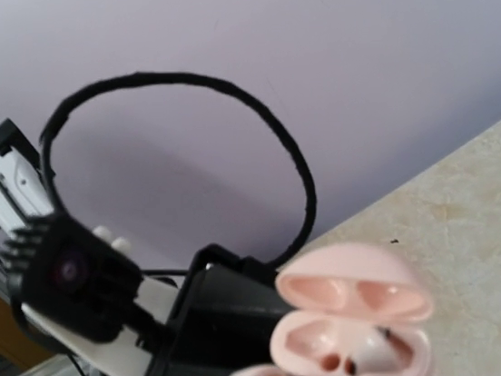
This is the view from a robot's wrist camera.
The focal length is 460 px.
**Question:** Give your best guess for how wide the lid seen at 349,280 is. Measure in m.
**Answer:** ~0.02 metres.

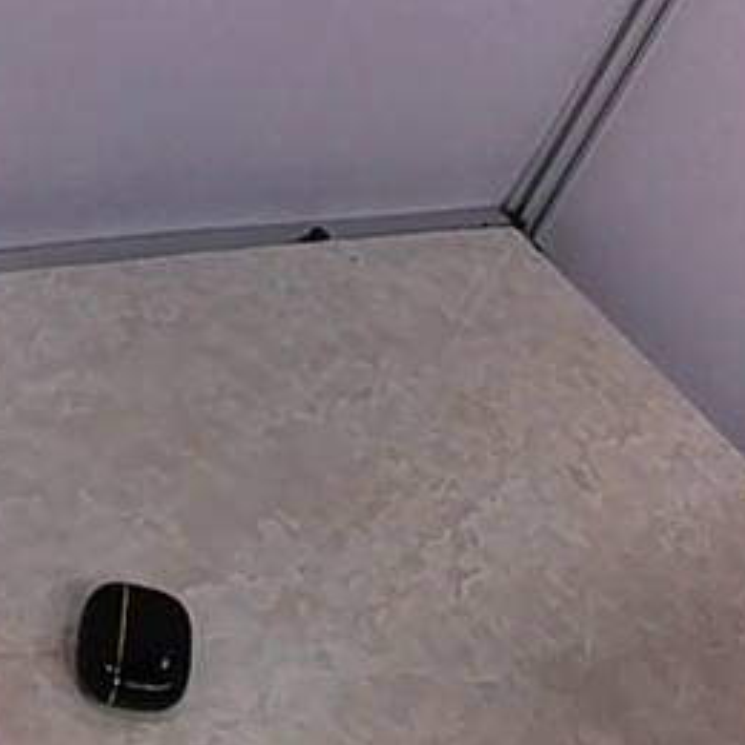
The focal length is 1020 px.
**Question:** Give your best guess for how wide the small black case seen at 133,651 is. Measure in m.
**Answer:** ~0.04 metres.

